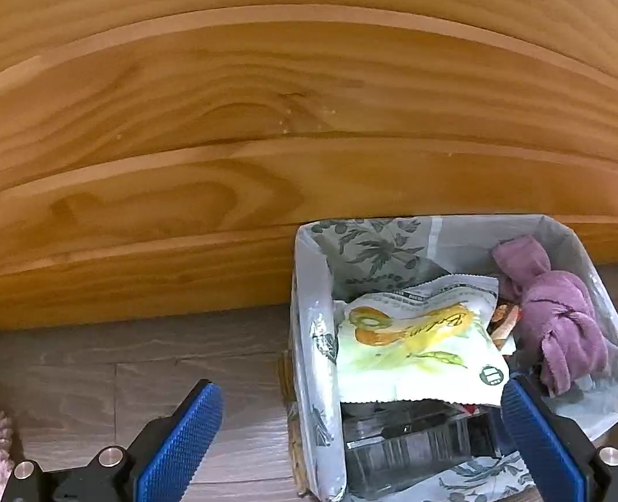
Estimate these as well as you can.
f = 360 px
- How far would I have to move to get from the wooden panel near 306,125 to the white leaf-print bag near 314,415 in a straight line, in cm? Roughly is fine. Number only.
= 16
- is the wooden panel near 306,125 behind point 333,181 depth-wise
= no
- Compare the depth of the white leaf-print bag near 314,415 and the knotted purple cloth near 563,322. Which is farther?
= knotted purple cloth
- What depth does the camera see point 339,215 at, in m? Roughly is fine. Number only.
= 0.25
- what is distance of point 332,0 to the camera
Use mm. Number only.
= 129
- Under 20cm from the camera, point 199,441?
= yes
